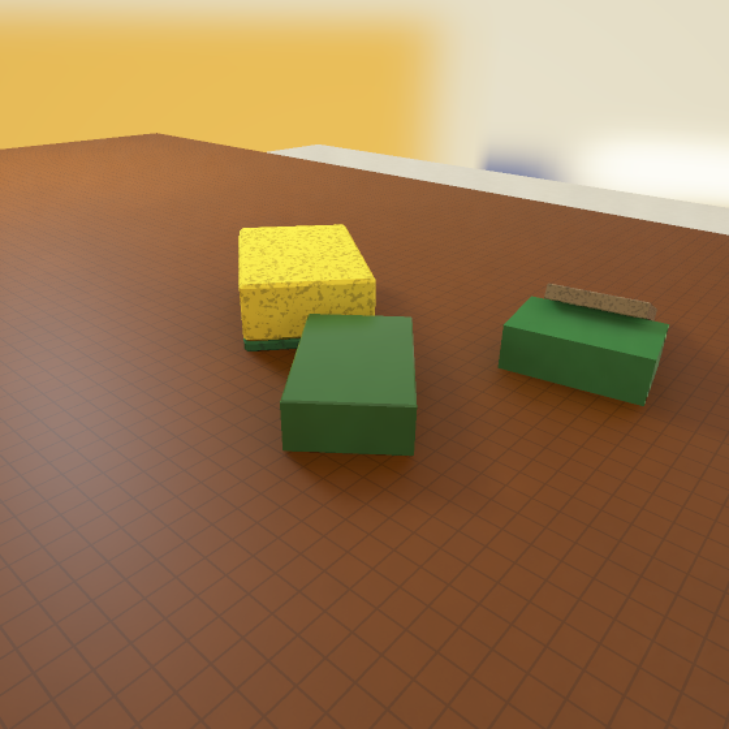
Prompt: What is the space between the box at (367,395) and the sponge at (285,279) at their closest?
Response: 8 mm

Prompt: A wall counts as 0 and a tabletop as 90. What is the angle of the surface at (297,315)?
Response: 0 degrees

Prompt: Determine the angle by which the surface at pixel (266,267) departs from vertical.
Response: 90 degrees

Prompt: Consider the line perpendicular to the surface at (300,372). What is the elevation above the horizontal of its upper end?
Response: 90 degrees

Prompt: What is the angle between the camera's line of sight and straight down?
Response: 62 degrees

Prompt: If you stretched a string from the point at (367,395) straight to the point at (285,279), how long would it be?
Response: 108 mm

